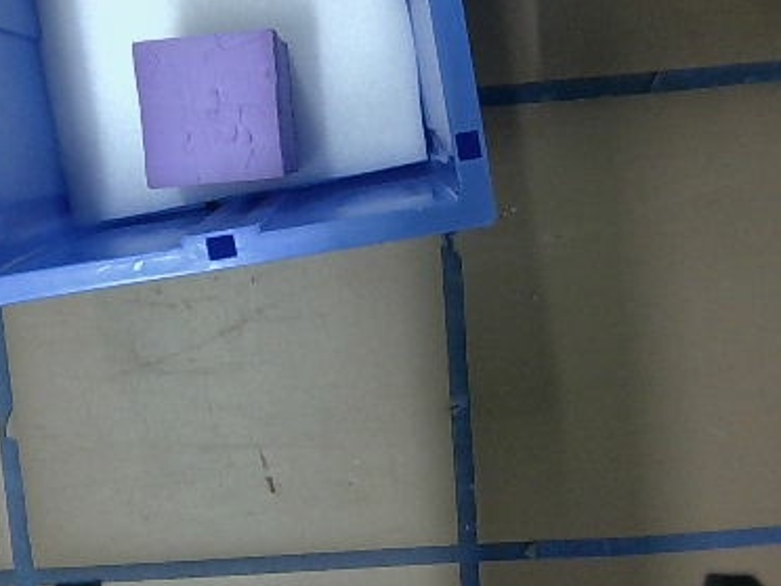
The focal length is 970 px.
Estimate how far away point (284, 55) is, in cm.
43.7
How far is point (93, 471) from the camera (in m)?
0.521
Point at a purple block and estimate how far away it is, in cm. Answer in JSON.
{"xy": [215, 93], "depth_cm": 39.6}
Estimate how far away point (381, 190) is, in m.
0.425
